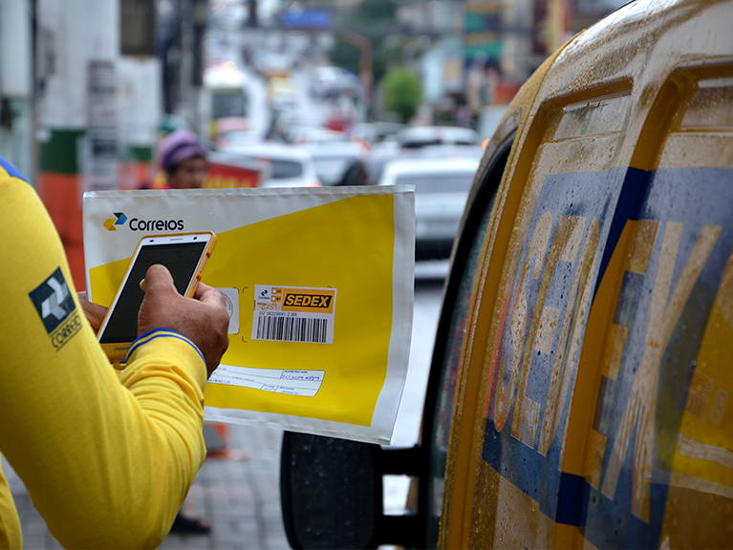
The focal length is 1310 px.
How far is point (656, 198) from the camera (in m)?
1.17
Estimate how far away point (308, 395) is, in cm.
143.4
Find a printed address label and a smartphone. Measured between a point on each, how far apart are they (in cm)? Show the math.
Printed address label: at (270, 379), depth ≈ 145.3 cm
Smartphone: at (131, 293), depth ≈ 142.4 cm
Offset in the image plane ≈ 17.7 cm
Depth offset = 145.3 − 142.4 = 2.9 cm
Total distance = √(offset in the image plane² + depth offset²) = √(17.7² + 2.9²) = 17.9 cm
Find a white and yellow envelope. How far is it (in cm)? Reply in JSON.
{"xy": [287, 295], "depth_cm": 146.1}
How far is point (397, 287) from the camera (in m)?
1.44
